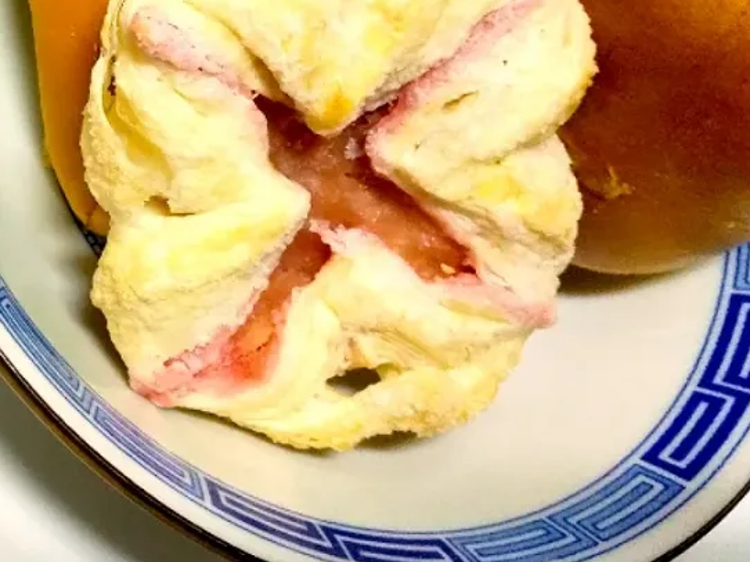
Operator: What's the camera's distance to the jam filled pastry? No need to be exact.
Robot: The z-distance from the camera to the jam filled pastry is 35 cm.
